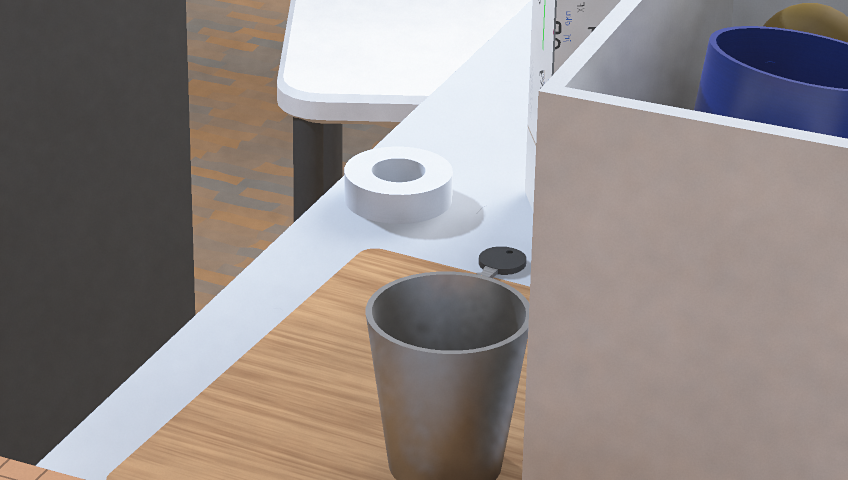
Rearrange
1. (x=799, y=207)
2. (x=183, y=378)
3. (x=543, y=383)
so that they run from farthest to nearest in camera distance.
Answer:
(x=183, y=378) → (x=543, y=383) → (x=799, y=207)

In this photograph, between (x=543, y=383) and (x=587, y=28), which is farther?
(x=587, y=28)

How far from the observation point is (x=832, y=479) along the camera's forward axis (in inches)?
43.50

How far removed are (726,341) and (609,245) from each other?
67 millimetres

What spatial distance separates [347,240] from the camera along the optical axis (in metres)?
1.421

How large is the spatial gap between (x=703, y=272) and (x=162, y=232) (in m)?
0.977

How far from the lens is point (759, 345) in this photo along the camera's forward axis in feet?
3.575

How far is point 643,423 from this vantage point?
3.712 feet

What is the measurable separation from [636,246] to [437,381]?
0.122 meters

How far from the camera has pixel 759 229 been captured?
1.065 metres

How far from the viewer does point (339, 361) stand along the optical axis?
1.300 meters

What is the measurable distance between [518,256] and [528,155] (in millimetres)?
86

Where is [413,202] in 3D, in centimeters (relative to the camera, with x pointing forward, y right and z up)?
(143.5, -0.6, 2.2)

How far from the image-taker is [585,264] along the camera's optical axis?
1.106 m

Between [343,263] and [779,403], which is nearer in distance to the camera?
[779,403]

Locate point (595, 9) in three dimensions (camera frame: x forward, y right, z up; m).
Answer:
(1.355, 0.094, 0.126)

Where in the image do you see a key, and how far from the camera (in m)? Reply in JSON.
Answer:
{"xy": [501, 261], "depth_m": 1.393}

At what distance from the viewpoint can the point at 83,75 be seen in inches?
72.01
